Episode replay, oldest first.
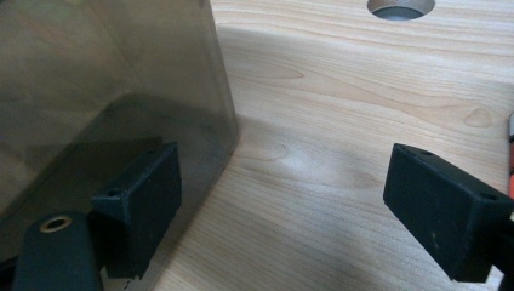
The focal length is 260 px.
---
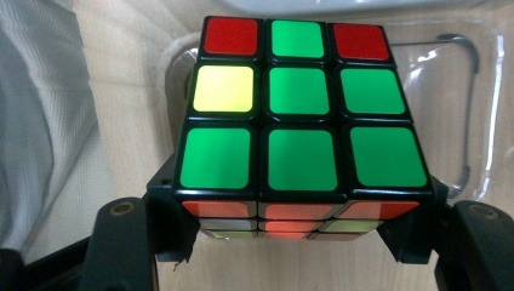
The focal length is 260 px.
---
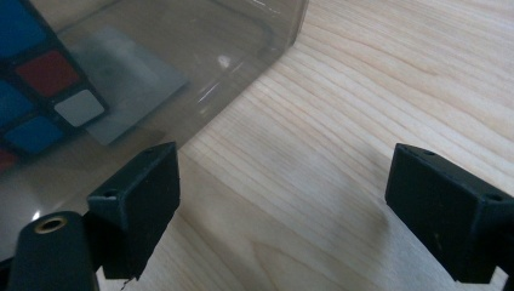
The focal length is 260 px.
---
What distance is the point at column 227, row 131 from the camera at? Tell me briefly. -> About 12.2 centimeters from the camera.
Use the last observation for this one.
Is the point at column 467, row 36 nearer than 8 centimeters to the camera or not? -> No
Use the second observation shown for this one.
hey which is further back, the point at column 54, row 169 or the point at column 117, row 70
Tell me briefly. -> The point at column 54, row 169 is farther.
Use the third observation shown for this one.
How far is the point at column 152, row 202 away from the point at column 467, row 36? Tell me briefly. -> That's roughly 19.5 centimeters.
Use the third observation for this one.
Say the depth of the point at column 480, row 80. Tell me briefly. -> Around 13.9 centimeters.
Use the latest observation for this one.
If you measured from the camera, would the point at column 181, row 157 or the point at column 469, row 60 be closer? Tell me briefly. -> The point at column 181, row 157 is nearer.
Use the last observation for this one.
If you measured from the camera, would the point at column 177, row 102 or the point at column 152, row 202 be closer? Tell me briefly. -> Going with the point at column 152, row 202.
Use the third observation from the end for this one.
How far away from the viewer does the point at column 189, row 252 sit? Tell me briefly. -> 13.3 centimeters from the camera.
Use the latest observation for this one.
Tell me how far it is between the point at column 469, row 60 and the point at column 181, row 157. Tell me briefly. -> Estimated: 16.5 centimeters.
